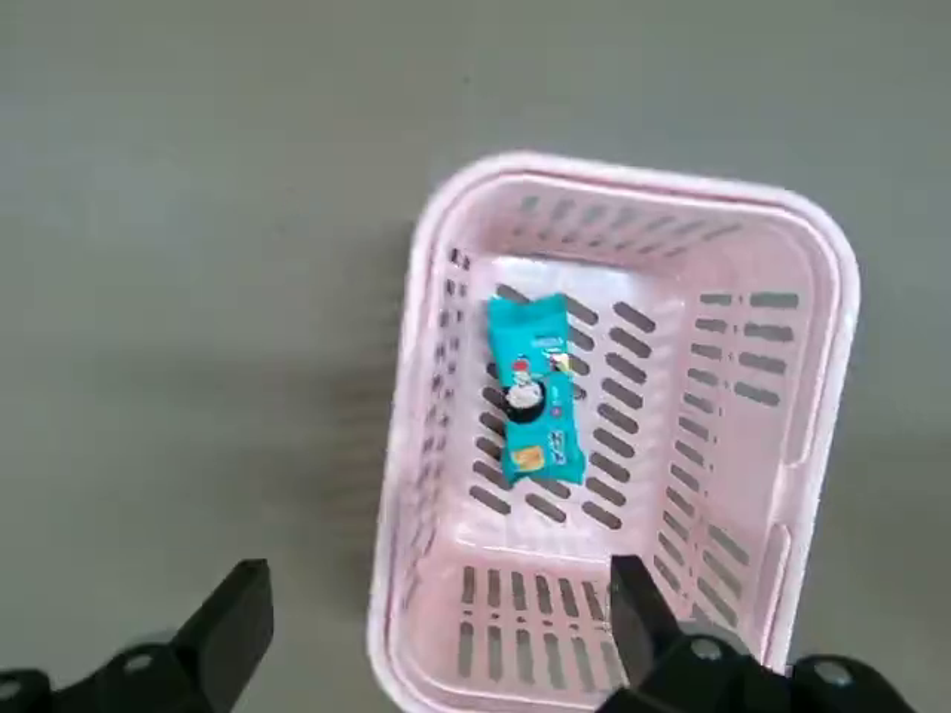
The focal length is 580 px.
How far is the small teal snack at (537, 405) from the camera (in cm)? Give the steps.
Real span ≈ 11.6 cm
Edge pixels: (527, 303), (544, 477)
Span in pixels = √((544 − 527)² + (477 − 303)²) = 175 px
Distance from the camera = focal length × real span ÷ span in pixels = 580 × 11.6 ÷ 175 = 38.4 cm
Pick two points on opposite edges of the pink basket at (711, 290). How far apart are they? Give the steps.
Real span ≈ 19.9 cm
Edge pixels: (392, 423), (822, 474)
Span in pixels = √((822 − 392)² + (474 − 423)²) = 433 px
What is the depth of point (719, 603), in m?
0.31
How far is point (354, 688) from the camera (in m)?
0.43
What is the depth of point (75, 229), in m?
0.40
